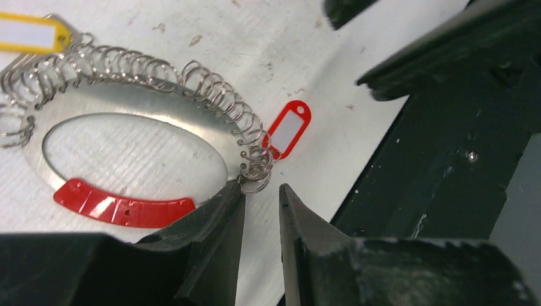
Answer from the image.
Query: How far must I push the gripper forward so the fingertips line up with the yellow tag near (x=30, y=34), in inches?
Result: 3.0 in
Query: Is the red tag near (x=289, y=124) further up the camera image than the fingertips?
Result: yes
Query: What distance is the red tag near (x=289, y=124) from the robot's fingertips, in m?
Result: 0.069 m
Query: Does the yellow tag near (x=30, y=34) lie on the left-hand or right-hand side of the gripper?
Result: left
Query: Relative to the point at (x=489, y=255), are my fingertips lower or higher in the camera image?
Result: higher
